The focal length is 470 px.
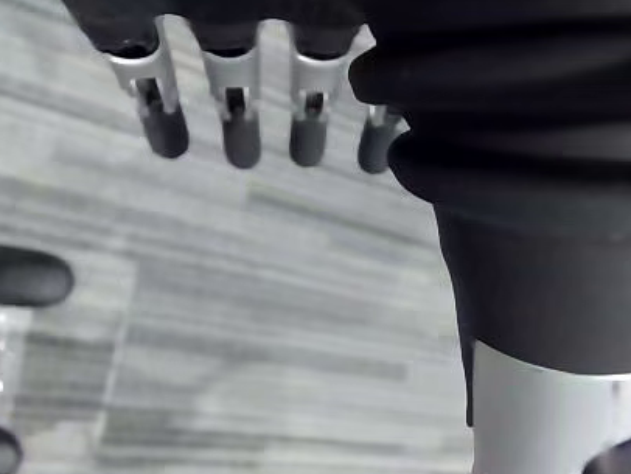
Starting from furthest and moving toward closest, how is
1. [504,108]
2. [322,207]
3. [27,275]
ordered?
[322,207] → [27,275] → [504,108]

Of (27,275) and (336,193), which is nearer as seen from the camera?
(27,275)

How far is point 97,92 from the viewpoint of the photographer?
56.9cm

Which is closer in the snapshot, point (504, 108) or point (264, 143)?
point (504, 108)

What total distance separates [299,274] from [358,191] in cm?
16.1

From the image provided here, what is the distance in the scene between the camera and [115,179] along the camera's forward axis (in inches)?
22.86

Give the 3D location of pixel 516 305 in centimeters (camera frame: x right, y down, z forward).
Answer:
(3.2, 1.1, 7.7)

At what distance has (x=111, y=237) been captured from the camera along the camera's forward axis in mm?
577

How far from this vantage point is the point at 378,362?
0.760 m

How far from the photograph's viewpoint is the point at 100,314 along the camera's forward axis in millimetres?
570

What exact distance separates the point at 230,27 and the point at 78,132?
537mm

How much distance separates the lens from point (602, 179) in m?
0.062

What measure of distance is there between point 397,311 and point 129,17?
2.378 feet

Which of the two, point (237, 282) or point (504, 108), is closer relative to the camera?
point (504, 108)

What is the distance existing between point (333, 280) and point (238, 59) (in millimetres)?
595

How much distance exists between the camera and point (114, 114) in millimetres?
579

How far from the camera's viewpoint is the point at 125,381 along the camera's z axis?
0.580 metres

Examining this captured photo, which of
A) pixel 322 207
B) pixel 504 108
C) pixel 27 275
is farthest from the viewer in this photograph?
pixel 322 207

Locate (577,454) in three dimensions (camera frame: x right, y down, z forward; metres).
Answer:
(0.044, 0.037, 0.082)

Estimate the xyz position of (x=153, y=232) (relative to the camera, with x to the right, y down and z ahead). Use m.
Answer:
(-0.213, -0.006, 0.600)

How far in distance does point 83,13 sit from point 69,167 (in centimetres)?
53.2

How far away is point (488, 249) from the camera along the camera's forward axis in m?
0.077

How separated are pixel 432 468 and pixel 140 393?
1.732ft
